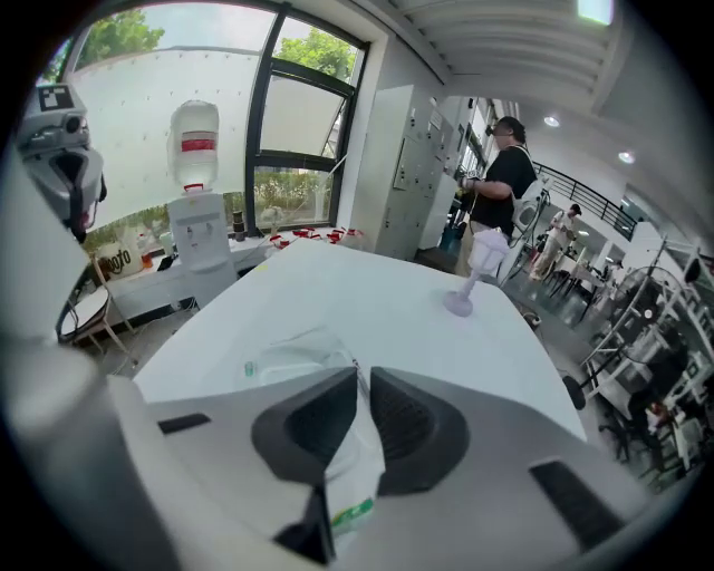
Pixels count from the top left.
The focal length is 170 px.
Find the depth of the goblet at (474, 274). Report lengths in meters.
Maybe 0.31 m.
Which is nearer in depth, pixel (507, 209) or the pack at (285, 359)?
The pack at (285, 359) is closest.
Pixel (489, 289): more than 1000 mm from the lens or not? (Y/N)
N
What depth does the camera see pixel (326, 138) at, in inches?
Pixel (326, 138) sits about 55 in away.
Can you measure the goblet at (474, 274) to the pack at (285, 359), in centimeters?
Somewhere around 36 cm.
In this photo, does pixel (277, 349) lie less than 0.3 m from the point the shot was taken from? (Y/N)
Y
